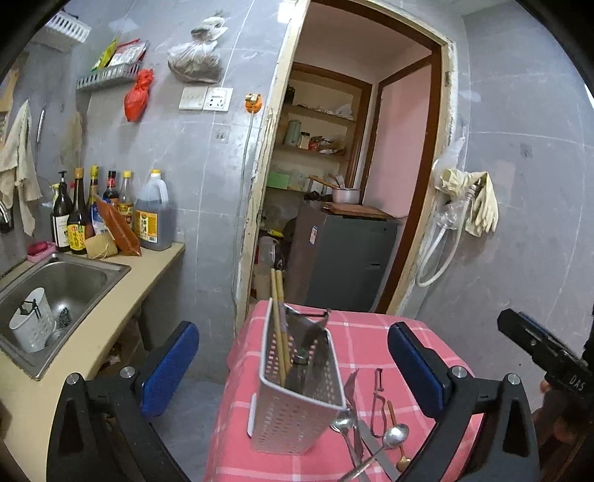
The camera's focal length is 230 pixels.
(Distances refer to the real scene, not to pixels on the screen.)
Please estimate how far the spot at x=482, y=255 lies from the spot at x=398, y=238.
about 0.633 meters
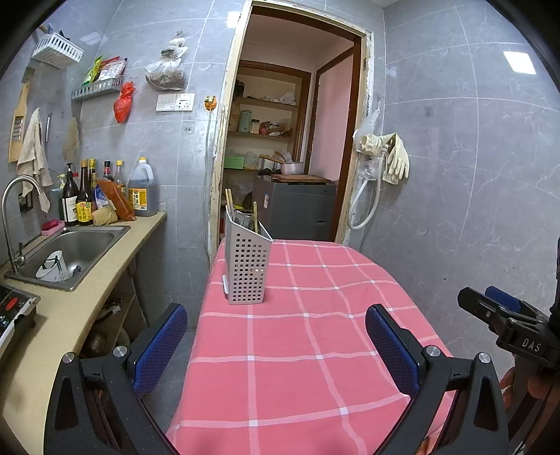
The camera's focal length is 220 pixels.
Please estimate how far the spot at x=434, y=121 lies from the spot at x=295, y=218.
about 1.070 meters
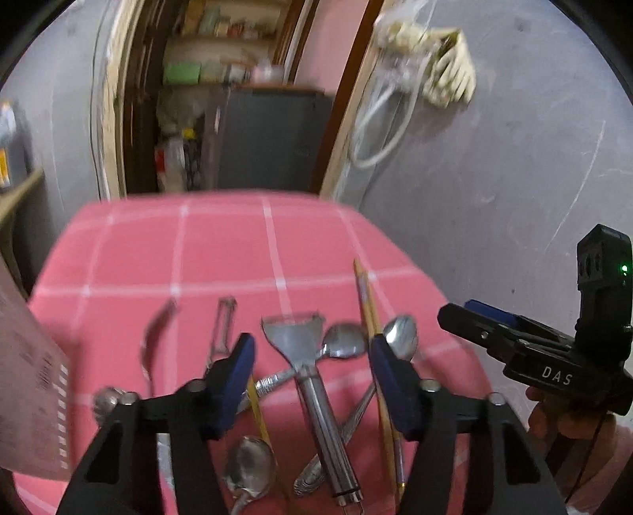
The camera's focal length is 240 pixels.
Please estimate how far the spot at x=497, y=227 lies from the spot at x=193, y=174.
about 1.604 meters
